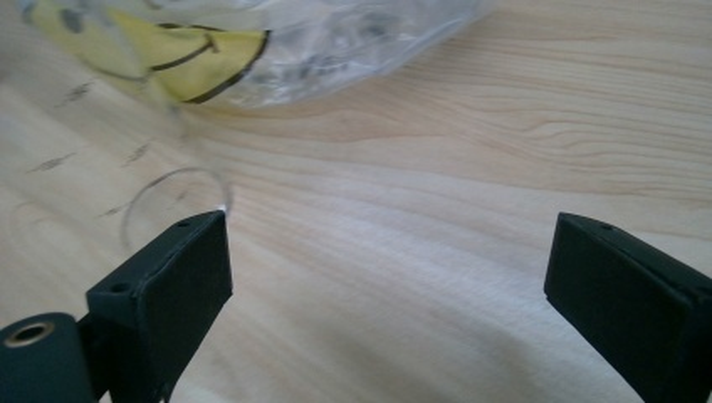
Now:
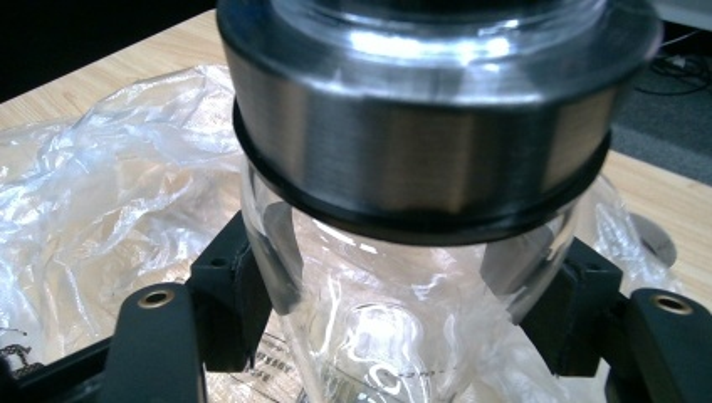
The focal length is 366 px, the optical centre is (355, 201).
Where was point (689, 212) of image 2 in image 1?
out of view
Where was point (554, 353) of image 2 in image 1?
on the gripper
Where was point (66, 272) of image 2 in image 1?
out of view
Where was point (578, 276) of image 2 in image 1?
on the gripper
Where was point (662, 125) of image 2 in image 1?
out of view
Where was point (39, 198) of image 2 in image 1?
out of view
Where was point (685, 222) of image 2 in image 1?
out of view
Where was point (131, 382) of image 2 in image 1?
out of view
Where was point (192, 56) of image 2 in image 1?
out of view
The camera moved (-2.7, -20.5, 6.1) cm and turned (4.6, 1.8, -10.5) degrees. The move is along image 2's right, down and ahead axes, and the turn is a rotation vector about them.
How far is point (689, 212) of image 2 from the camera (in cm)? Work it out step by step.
Same point in image 1: out of view, so can't triangulate
Depth by eye ~ 26.1 cm
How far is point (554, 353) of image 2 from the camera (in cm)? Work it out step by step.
Same point in image 1: it moves with the camera, so can't triangulate
Depth by eye ~ 7.7 cm
